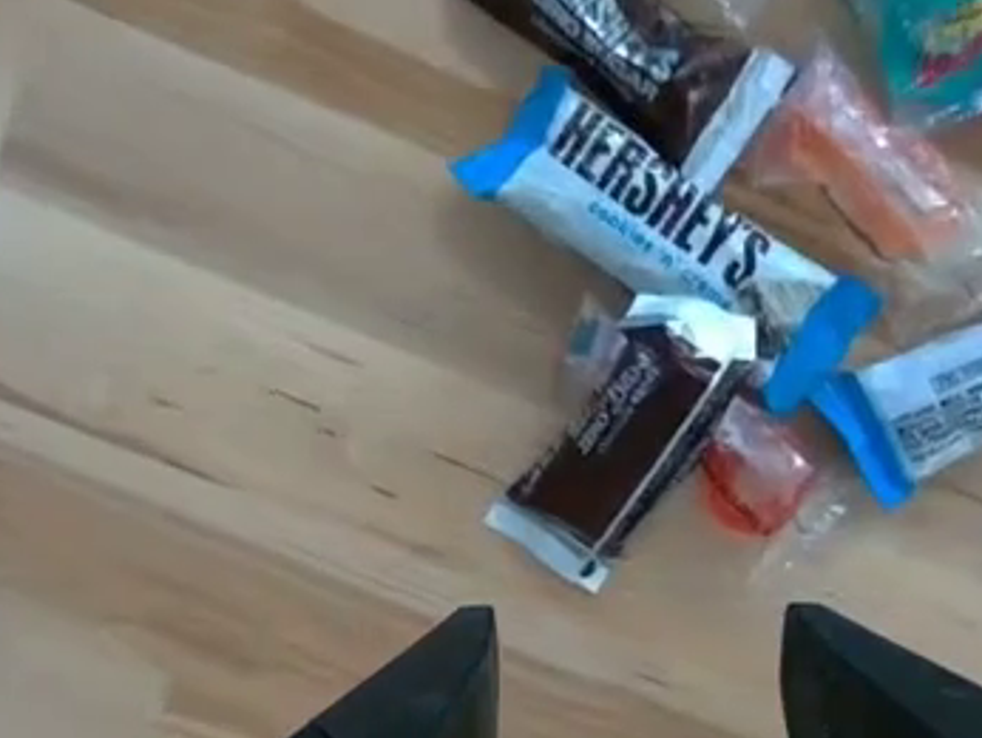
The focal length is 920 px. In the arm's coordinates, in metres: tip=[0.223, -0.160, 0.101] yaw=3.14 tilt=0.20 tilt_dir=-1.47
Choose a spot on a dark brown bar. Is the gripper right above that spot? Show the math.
Dark brown bar: pixel (628, 441)
Going straight down, the gripper lands at: (623, 498)
Offset right in the picture ≈ 0.001 m
Offset up in the picture ≈ 0.014 m
Picture right, in the arm's axes = (cos(yaw), sin(yaw)) = (cos(3.14), sin(3.14)) = (-1.000, 0.002)
Picture up, in the arm's axes = (-sin(yaw), cos(yaw)) = (-0.002, -1.000)
Move = offset right × picture right + offset up × picture up = 0.001 × (-1.000, 0.002) + 0.014 × (-0.002, -1.000) = (-0.001, -0.014) m
Goal = tip + move = (0.223, -0.160) + (-0.001, -0.014) = (0.222, -0.174) m
Length of the move = √((-0.001)² + (-0.014)²) = 0.014 m
Lined up (within 0.02 m)? 0.014 < 0.02, so yes
